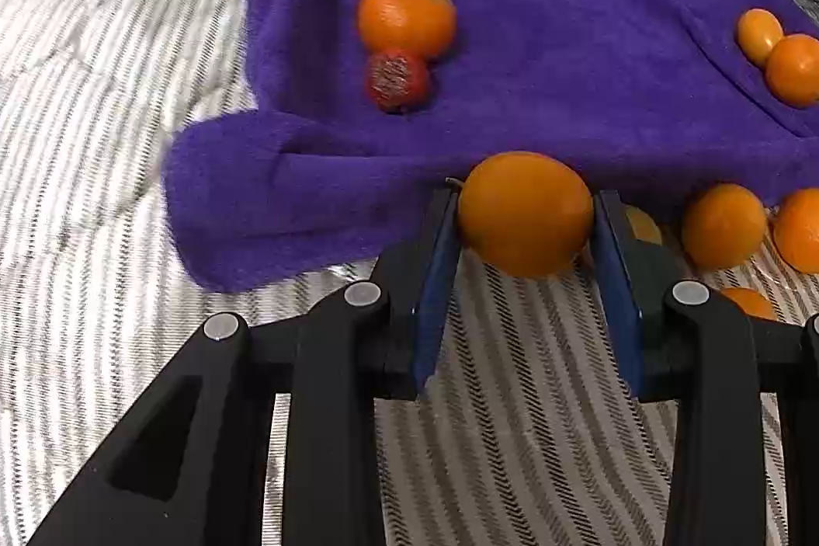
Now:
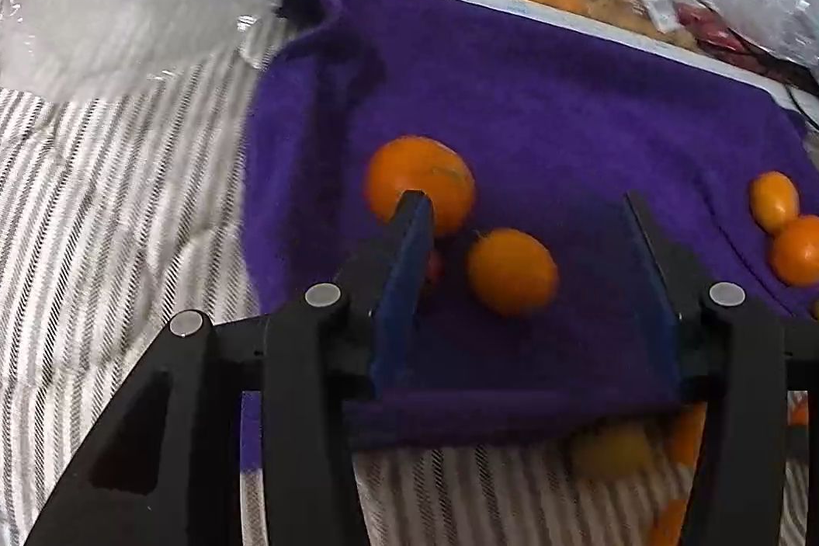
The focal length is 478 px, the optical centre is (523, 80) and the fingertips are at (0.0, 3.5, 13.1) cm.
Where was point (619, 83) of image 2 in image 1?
out of view
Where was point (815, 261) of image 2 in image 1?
[811, 70]
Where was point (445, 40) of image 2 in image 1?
out of view
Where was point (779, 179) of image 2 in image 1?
[764, 15]
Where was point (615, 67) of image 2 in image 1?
out of view
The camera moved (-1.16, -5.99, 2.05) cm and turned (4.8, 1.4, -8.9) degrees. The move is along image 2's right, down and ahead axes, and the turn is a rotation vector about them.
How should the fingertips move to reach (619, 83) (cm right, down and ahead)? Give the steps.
In image 1: out of view, so can't triangulate
Depth ≈ 30.6 cm
Right of the camera ≈ 6.3 cm
Down from the camera ≈ 0.2 cm
From the fingertips = (right, down, depth) - fingertips = (6.3, 0.2, 30.6) - (0.0, 3.5, 13.1) = (6.3, -3.3, 17.5) cm
Between the fingers? no
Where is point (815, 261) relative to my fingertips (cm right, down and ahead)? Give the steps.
In image 1: (811, 70)
Lens distortion: too large to triangulate
Depth ≈ 21.5 cm
Right of the camera ≈ 16.2 cm
Down from the camera ≈ 10.0 cm
From the fingertips = (right, down, depth) - fingertips = (16.2, 10.0, 21.5) - (0.0, 3.5, 13.1) = (16.2, 6.5, 8.4) cm
Between the fingers? no
